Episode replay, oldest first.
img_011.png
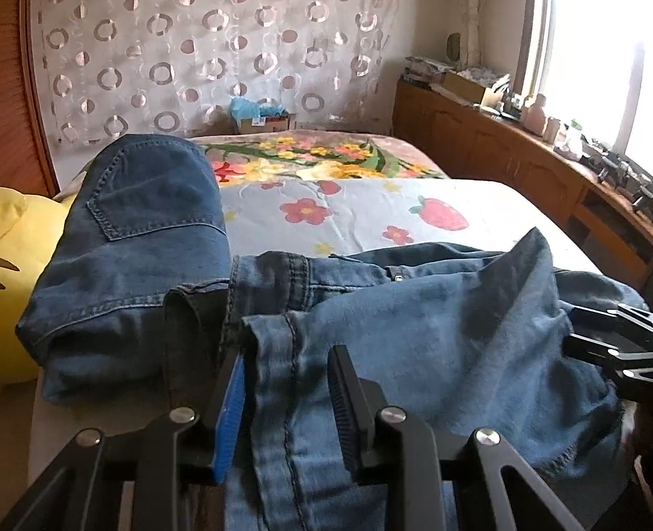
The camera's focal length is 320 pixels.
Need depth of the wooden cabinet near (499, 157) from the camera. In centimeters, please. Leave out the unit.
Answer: 142.5
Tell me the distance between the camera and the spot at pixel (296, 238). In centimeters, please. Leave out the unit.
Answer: 30.8
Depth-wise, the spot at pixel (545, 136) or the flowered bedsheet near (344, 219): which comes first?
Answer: flowered bedsheet near (344, 219)
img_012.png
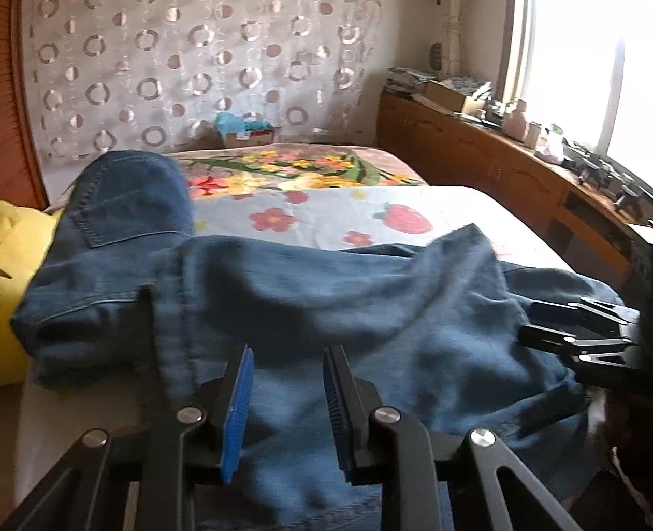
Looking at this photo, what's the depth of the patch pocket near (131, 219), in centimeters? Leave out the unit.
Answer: 25.7
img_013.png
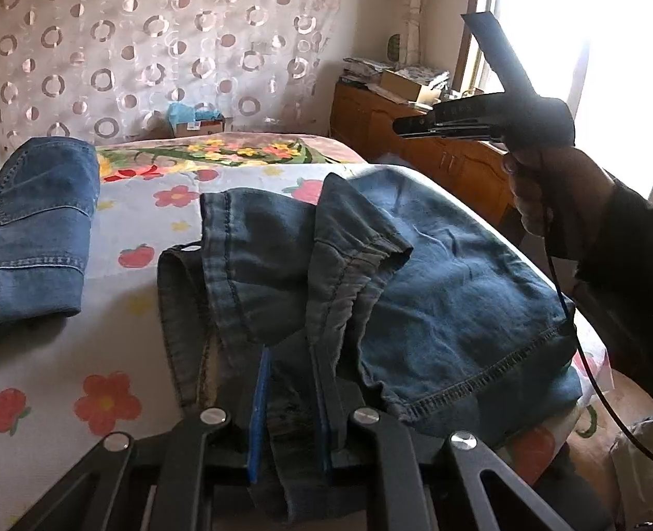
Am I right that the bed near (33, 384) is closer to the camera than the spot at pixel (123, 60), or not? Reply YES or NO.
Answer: YES
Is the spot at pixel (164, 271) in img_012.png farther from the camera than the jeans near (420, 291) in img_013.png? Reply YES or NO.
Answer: NO
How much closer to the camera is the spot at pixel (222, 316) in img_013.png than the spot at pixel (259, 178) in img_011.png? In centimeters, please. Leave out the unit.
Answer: 84.8
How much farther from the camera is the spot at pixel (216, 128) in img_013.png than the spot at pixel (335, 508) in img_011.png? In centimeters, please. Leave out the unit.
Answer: 156.6
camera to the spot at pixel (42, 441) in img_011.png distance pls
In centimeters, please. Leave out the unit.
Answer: 11.6
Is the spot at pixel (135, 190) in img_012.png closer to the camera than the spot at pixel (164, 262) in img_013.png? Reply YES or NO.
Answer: NO
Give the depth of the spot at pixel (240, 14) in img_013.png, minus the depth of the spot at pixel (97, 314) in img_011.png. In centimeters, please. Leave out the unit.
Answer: 129.6
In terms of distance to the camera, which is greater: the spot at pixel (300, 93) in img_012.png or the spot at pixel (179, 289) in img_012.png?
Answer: spot at pixel (300, 93) in img_012.png
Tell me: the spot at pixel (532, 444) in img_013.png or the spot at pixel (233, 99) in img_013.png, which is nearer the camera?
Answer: spot at pixel (532, 444) in img_013.png
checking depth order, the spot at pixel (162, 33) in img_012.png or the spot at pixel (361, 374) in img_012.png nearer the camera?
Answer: spot at pixel (361, 374) in img_012.png
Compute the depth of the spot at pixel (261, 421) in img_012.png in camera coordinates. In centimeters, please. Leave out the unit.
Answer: 13.7
